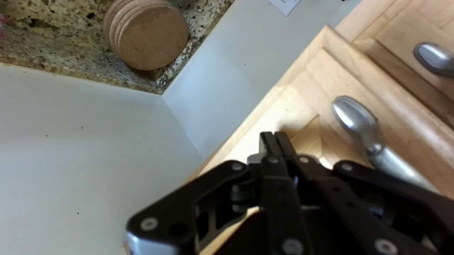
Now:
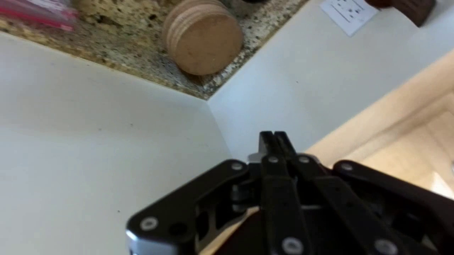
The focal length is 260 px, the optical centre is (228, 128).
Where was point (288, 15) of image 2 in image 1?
[229, 1]
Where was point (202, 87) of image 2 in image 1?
[154, 82]
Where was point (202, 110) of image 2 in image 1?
[158, 106]
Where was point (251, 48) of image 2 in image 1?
[197, 37]
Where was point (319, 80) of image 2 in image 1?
[265, 61]
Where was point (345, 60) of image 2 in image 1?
[286, 40]
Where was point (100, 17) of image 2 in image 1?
[32, 20]
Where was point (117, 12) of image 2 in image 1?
[51, 14]
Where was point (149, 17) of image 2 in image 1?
[87, 16]
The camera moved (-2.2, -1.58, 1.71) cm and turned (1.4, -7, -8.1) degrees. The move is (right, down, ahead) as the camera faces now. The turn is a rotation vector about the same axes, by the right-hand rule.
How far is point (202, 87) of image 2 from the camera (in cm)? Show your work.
Same point in image 1: (154, 82)
Lens distortion: small
With the camera's turn undone = (154, 82) rotated by (-1.4, 7, 8.1) degrees = (194, 82)
Parallax in x = 194 − 202 = -8 px, too small to triangulate
Estimated depth ≈ 75.6 cm
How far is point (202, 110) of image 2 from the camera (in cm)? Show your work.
Same point in image 1: (158, 106)
Lens distortion: small
With the camera's turn undone = (158, 106) rotated by (-1.4, 7, 8.1) degrees = (194, 106)
Parallax in x = 194 − 202 = -8 px, too small to triangulate
Estimated depth ≈ 72.1 cm
